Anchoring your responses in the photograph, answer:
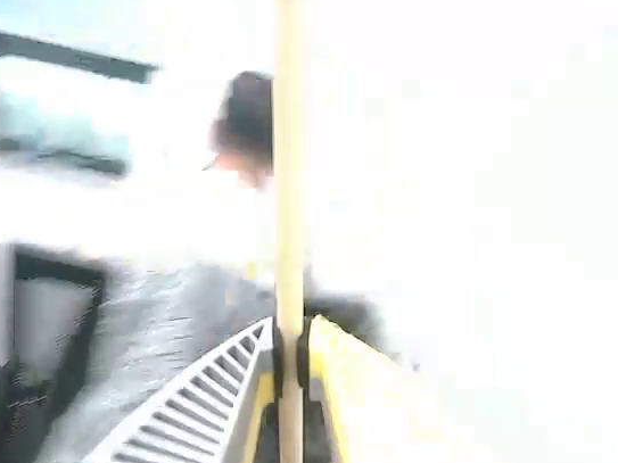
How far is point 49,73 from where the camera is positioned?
2.318m

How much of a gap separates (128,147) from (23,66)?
0.746m

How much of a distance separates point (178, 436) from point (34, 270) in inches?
21.58

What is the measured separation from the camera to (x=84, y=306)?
55.7 cm

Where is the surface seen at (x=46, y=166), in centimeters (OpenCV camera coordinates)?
(-103.2, -25.4, 207.6)

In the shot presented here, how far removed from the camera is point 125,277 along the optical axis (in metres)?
0.546

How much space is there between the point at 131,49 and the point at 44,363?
192.8 centimetres

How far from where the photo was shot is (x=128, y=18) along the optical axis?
222.0 centimetres

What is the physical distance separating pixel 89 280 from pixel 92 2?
2.157 meters

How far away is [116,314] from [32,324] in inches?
4.30

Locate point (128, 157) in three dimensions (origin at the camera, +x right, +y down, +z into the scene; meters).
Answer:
(-0.710, -0.290, 2.061)

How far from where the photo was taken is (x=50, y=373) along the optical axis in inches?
21.72

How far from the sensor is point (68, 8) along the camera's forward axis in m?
2.358

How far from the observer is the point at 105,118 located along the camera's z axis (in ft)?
7.201

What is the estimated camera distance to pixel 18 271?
1.854 feet

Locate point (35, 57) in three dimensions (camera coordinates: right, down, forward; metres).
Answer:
(-1.219, -0.777, 2.371)

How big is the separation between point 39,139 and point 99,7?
2.058 feet

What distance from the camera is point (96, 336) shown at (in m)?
0.539
